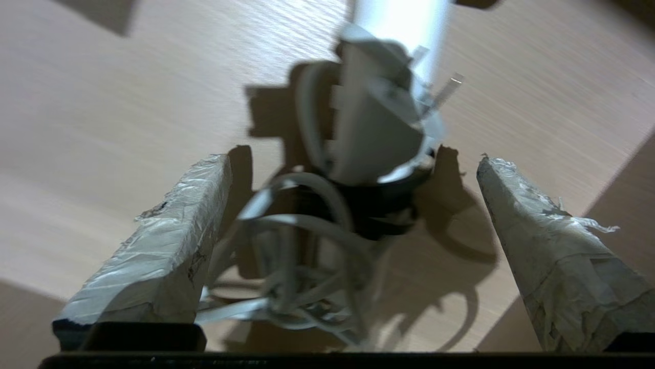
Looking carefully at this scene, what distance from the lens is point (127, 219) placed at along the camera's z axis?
149 millimetres

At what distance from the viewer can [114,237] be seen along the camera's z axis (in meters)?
0.149

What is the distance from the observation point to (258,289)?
0.502ft

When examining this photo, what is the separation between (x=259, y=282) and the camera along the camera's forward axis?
15.2 centimetres

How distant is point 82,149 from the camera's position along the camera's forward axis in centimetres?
14.2
